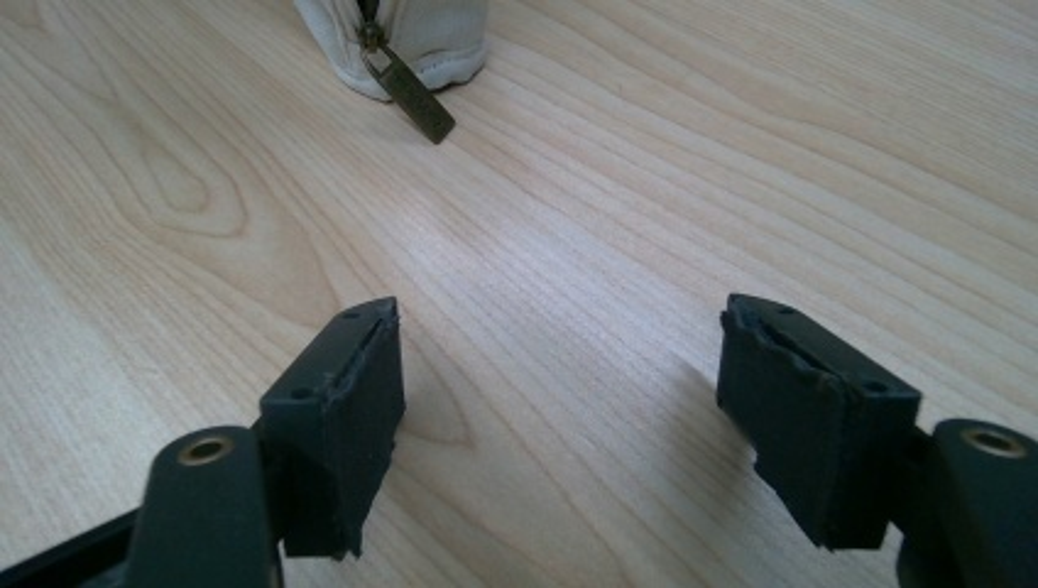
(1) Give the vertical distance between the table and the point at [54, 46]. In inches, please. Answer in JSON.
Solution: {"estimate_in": 0.0}
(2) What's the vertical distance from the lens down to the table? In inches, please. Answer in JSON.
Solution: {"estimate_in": 4.0}
